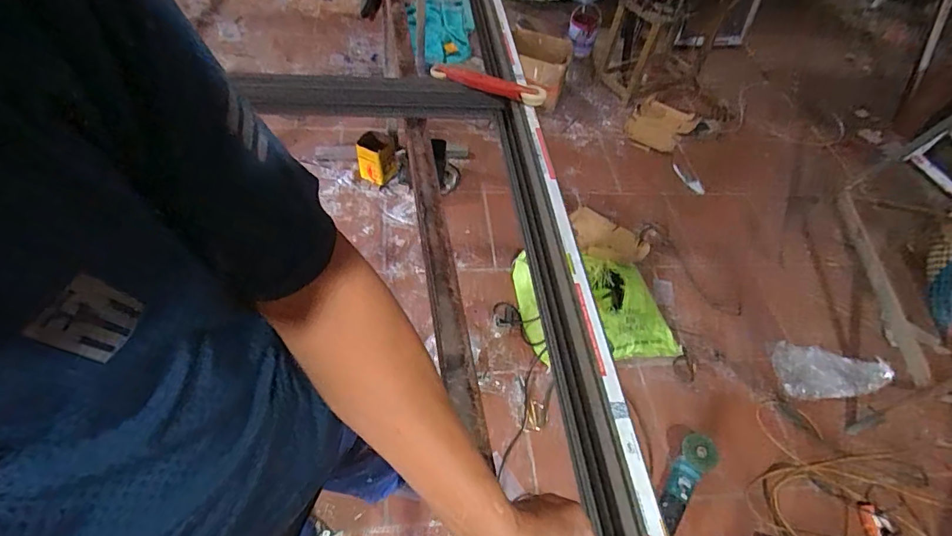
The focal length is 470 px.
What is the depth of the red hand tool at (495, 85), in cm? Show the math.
Opposite edges: (431, 67), (545, 99)
True size across the line of sight ≈ 19.9 cm
Apparent size = sqrt((545 - 431)^2 + (99 - 67)^2) = 118 px
Distance = focal length * true size / apparent size = 470 * 19.9 / 118 = 79.3 cm
